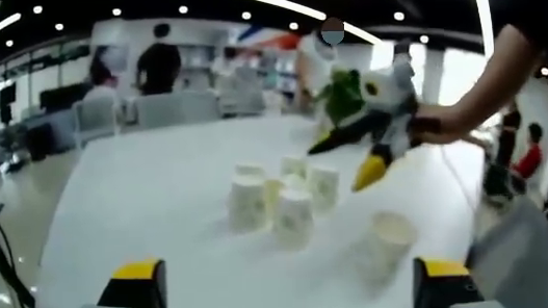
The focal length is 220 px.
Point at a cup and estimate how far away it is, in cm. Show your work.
Position in the image: (248, 208)
Opposite edges: (229, 203), (265, 203)
Span in the image = 265 - 229 = 36 px
True span ~ 6.0 cm
Distance from the camera = focal length * true span / span in the image = 220 * 6.0 / 36 = 36.7 cm
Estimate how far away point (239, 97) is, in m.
2.64
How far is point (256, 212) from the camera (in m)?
0.36
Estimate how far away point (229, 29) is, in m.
4.36
